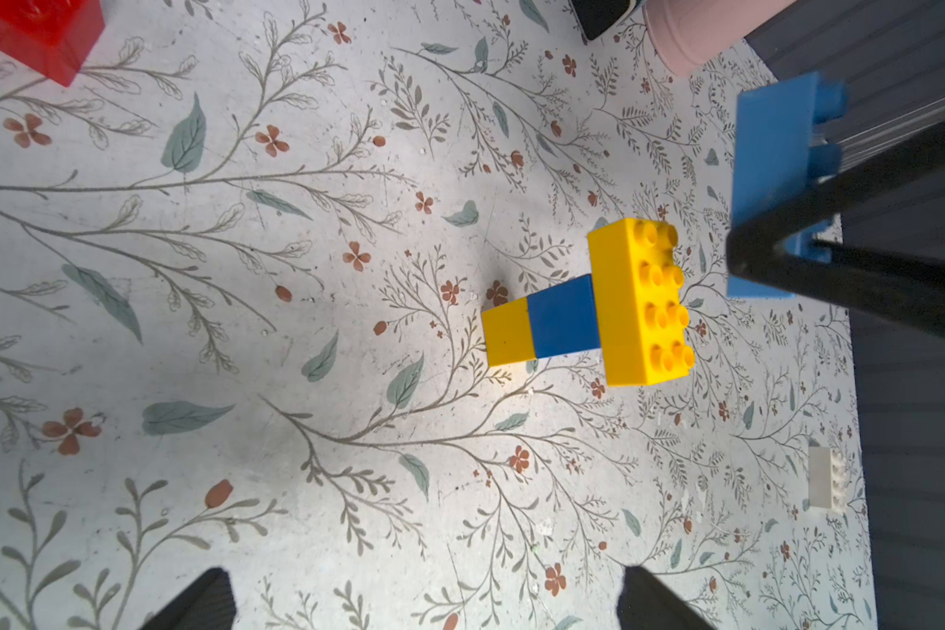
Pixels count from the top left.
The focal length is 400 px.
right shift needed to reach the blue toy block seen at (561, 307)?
yes

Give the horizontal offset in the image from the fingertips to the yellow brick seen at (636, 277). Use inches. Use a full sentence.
The lateral shift required before the jaws line up with the yellow brick seen at (636, 277) is 3.1 in to the right.

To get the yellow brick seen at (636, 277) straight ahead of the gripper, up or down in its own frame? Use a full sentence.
For pointing at the yellow brick seen at (636, 277), the required vertical shift in the tool frame is up.

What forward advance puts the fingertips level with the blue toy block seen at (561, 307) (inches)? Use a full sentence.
Along where the gripper points, the separation between its tips and the blue toy block seen at (561, 307) is 4.4 in.

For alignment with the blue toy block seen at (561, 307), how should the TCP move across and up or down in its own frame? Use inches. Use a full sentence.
In the gripper frame, pointing the fingers straight at the blue toy block seen at (561, 307) calls for a shift of 2.5 in to the right and 1.0 in up.

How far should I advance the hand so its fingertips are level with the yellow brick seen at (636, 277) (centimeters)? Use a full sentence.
The approach-axis offset between the TCP and the yellow brick seen at (636, 277) is 8.2 cm.

